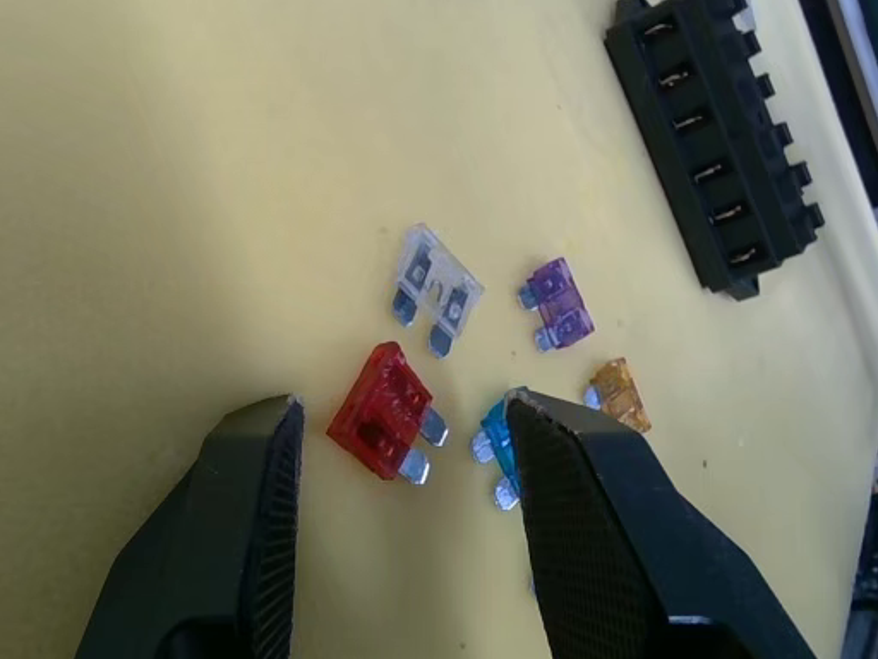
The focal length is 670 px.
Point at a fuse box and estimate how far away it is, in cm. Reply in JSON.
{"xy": [714, 138], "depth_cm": 21.4}
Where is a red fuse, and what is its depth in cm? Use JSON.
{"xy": [384, 412], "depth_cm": 10.6}
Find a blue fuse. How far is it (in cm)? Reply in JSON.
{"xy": [496, 441], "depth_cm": 12.5}
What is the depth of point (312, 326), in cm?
10.5
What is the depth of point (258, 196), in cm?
10.3
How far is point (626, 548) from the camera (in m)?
0.062
